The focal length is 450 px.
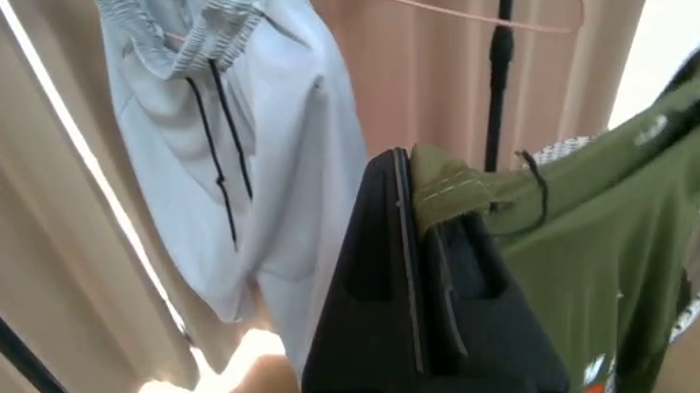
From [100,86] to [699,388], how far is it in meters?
1.39

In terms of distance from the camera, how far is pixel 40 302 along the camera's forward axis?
863 millimetres

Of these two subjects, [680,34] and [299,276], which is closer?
[299,276]

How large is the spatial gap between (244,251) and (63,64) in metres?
0.38

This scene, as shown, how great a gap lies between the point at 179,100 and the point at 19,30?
283 mm

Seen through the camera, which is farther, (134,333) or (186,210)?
(134,333)

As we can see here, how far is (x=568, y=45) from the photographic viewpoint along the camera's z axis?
3.686 ft

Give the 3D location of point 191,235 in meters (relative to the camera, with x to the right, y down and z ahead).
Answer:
(-0.226, 0.055, 0.653)

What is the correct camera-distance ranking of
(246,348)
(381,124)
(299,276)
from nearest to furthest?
(299,276) < (381,124) < (246,348)

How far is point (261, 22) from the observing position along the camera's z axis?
0.37 metres

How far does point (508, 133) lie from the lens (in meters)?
1.18

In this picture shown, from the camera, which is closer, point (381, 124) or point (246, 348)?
point (381, 124)

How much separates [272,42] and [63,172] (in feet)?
1.82

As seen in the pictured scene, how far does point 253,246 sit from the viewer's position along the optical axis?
56.7 cm

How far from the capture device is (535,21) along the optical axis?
1.03 m

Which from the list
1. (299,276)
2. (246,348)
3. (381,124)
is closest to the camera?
(299,276)

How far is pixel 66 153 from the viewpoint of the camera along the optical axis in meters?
0.72

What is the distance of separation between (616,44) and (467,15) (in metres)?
0.58

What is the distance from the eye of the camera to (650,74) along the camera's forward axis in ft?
4.00

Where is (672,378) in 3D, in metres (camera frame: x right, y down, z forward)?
(0.779, 0.442, 1.033)

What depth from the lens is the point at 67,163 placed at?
0.73m

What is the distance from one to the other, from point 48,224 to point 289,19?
69.7 cm

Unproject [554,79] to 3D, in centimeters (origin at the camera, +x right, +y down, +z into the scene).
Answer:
(55.7, -31.8, 116.6)
